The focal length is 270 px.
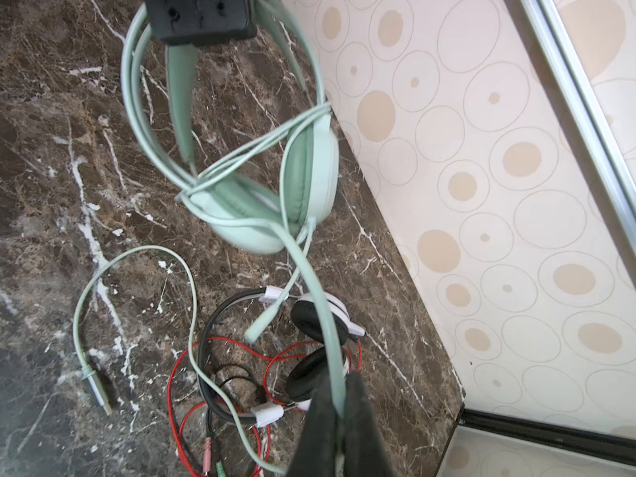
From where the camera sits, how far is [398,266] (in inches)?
26.41

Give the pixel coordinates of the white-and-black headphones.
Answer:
(313,324)

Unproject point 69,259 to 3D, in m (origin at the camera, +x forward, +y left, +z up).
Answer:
(0.336, 0.286, -0.022)

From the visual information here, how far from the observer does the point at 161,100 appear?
0.44 metres

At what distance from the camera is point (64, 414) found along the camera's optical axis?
302 mm

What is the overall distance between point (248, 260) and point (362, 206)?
317mm

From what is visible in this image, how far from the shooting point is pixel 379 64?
57.1cm

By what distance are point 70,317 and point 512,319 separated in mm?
737

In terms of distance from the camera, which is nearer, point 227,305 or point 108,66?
point 227,305

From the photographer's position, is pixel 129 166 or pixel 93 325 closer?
pixel 93 325

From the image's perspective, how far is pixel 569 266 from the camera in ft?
1.46

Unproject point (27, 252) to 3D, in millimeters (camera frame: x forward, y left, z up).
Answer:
(320, 314, -14)

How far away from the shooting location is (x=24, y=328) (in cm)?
30.4

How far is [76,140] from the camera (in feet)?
1.21

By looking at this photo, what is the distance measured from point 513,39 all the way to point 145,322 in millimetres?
664

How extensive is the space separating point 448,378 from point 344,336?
43.7cm

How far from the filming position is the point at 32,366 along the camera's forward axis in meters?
0.30

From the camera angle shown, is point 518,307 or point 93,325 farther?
point 518,307
